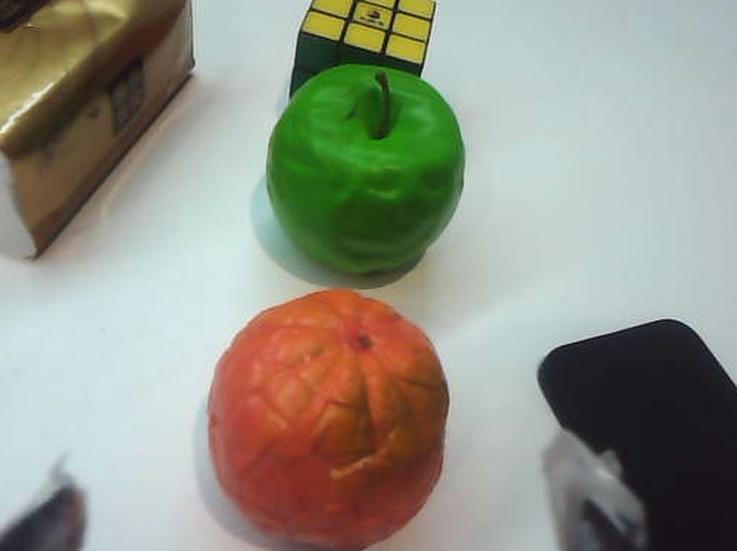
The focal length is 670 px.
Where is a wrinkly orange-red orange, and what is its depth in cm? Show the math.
Position in the image: (328, 398)
Opposite edges: (328, 290), (328, 547)
Size in pixels = 547 - 290 = 257 px
Actual size ≈ 7.0 cm
Depth = focal length × actual size / size in pixels = 670 × 7.0 / 257 = 18.2 cm
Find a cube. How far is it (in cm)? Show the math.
Position in the image: (358, 21)
Opposite edges: (300, 29), (425, 56)
Size in pixels = √((425 - 300)² + (56 - 29)²) = 128 px
Actual size ≈ 5.6 cm
Depth = focal length × actual size / size in pixels = 670 × 5.6 / 128 = 29.3 cm
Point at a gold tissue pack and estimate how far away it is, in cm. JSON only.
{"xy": [27, 102], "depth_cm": 22.8}
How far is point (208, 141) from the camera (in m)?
0.32
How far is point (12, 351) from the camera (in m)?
0.23
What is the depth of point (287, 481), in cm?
16.9
